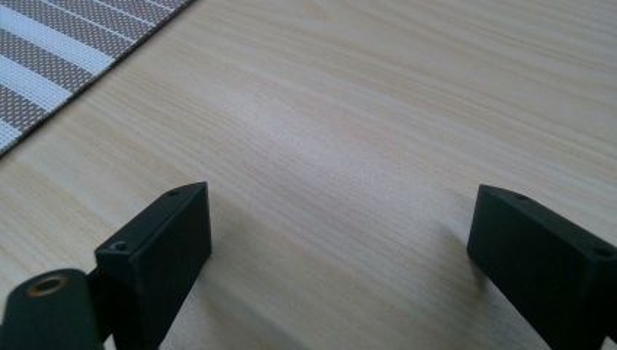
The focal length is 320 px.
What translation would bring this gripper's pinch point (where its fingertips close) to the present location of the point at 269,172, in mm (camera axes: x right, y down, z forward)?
(-23, -7, 3)

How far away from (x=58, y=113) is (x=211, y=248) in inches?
3.55

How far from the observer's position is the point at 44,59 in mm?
139

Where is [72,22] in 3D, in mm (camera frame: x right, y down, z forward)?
(-113, -73, 150)

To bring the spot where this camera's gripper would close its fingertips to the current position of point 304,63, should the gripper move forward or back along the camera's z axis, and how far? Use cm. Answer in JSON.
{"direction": "forward", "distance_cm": 2.8}

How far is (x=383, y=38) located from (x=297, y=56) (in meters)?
0.04

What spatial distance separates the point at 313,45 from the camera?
14.6 cm

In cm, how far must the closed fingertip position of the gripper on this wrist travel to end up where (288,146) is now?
2.5

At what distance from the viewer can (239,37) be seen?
0.15 metres

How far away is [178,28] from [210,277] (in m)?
0.12

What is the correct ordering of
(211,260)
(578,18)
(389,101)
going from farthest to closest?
1. (578,18)
2. (389,101)
3. (211,260)

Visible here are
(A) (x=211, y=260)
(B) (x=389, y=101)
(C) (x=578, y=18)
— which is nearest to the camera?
(A) (x=211, y=260)

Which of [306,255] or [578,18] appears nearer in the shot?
[306,255]

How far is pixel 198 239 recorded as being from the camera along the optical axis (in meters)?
0.08

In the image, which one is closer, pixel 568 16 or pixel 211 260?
pixel 211 260

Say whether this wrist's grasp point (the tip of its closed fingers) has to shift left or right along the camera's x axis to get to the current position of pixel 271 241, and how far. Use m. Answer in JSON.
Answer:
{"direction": "left", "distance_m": 0.021}

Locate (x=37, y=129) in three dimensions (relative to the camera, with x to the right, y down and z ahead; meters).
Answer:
(-0.107, -0.018, 0.123)

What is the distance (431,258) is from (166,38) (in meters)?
0.15

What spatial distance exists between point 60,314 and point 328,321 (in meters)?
0.07

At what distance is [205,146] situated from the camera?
120mm

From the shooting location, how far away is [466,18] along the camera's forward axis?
0.16 m

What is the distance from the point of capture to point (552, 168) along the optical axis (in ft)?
0.38

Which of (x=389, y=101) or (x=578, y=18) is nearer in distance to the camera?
(x=389, y=101)

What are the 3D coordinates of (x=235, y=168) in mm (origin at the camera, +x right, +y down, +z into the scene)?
(-27, -2, 116)

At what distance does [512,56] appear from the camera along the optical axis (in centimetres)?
14.4

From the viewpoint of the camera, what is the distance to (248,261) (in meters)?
0.10

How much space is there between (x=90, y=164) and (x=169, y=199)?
6.6 cm
